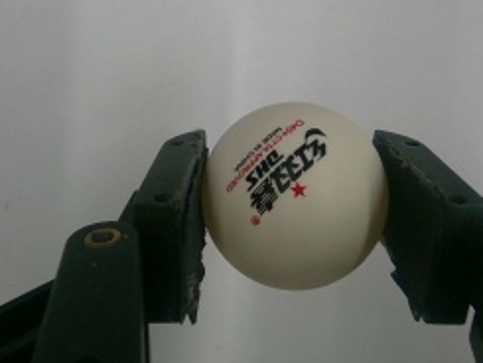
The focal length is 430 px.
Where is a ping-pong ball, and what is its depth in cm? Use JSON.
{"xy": [294, 184], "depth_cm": 6.7}
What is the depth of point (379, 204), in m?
0.076
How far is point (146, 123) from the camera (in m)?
0.180
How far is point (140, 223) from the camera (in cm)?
7.0
